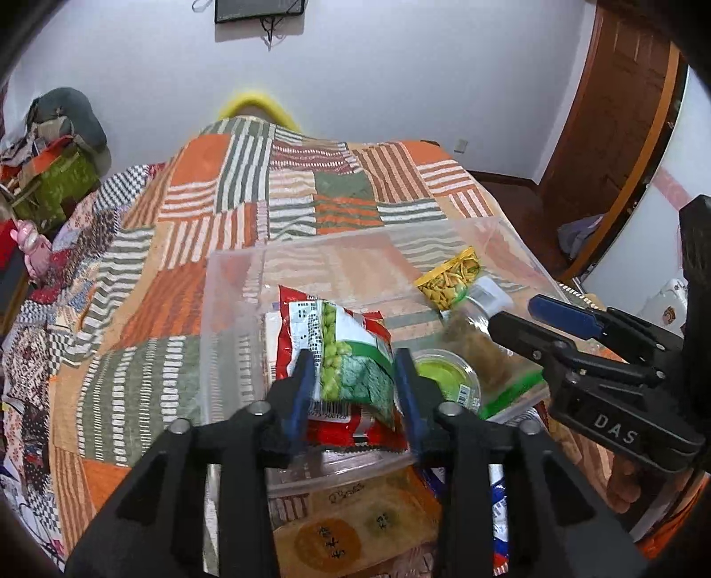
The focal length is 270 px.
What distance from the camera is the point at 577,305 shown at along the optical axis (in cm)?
25.8

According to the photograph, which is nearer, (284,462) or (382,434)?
(284,462)

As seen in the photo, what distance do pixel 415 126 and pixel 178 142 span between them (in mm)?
1328

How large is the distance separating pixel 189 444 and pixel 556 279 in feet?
5.31

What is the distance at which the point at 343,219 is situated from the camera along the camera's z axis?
431 mm

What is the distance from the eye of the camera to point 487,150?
1.58 meters

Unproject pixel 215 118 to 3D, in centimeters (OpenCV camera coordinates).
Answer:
(-70.9, -84.8, 104.2)

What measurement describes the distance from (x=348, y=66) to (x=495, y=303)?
1384 millimetres

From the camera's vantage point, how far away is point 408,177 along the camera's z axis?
533 millimetres

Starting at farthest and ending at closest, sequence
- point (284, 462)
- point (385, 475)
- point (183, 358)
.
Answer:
point (183, 358) → point (385, 475) → point (284, 462)

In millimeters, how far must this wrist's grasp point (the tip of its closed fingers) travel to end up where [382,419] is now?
45

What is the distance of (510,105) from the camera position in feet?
4.23

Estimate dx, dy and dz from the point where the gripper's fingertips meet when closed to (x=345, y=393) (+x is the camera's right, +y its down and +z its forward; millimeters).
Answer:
(-5, 20, 3)

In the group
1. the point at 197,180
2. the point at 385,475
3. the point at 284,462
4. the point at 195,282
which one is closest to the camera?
the point at 284,462

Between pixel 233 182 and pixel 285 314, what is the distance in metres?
0.39

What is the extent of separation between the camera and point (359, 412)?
0.14 meters

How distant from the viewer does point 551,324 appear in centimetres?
15.3

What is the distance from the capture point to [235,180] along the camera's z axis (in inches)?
17.91

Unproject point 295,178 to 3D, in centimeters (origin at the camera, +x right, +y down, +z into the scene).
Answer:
(-11.1, -20.0, 46.2)

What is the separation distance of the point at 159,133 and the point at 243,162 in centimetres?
105.7

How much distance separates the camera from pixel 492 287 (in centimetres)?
19.1

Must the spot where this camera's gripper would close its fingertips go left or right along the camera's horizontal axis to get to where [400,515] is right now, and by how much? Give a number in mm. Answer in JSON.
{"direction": "right", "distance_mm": 21}

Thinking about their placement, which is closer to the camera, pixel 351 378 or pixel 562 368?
pixel 562 368

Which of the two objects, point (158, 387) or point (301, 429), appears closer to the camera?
point (301, 429)

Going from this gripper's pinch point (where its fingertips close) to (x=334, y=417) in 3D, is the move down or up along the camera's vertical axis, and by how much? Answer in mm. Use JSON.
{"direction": "down", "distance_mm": 37}

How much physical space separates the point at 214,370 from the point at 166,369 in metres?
0.11

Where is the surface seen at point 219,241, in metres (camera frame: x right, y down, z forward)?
(-0.215, -0.073, 0.386)
